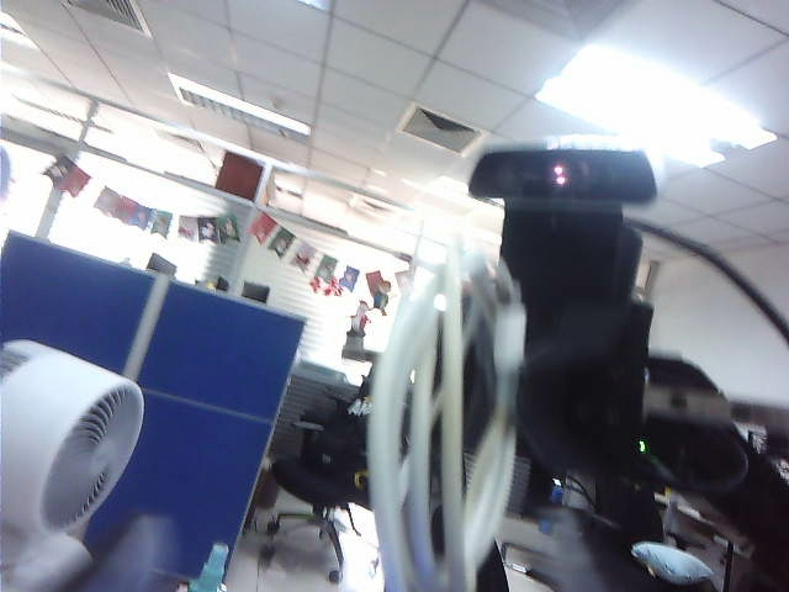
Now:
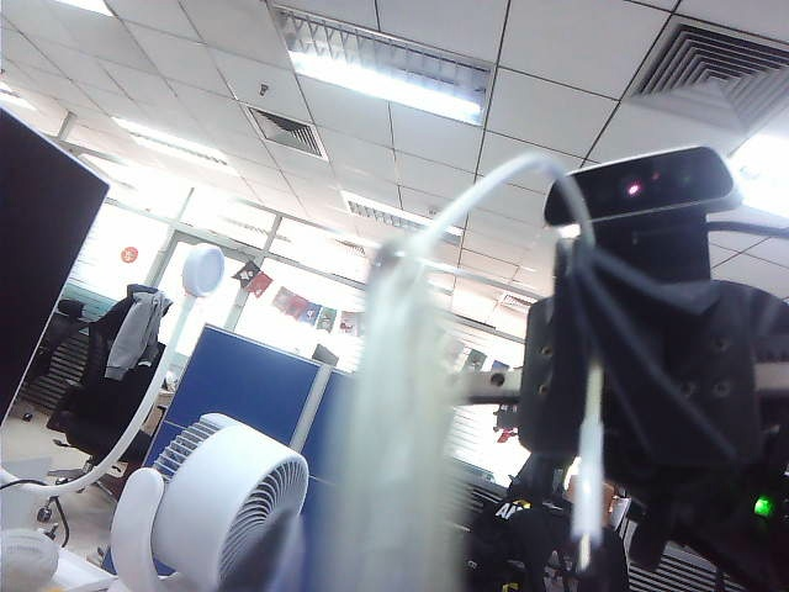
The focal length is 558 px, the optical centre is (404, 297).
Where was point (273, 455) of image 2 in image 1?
[97, 384]
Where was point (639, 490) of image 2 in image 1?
moved
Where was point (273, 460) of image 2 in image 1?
[98, 390]
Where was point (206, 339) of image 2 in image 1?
[11, 249]
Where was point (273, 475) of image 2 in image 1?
[100, 405]
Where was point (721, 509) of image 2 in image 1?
moved
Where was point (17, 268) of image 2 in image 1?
out of view
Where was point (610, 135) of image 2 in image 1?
[459, 33]
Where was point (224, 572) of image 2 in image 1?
[52, 510]
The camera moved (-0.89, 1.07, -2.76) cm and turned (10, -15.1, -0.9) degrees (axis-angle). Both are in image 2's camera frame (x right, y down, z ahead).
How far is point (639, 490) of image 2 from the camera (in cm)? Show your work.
In image 1: it moved, so can't triangulate
Depth by eye ≈ 21.1 cm
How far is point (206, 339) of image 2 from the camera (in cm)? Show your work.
In image 1: (11, 249)
Lens distortion: small
With the camera's turn undone = (11, 249) rotated by (-10, 15.1, 0.9) degrees = (201, 343)
Disparity in x = 201 - 206 = -5 px, too small to triangulate
Depth by eye ≈ 248.7 cm
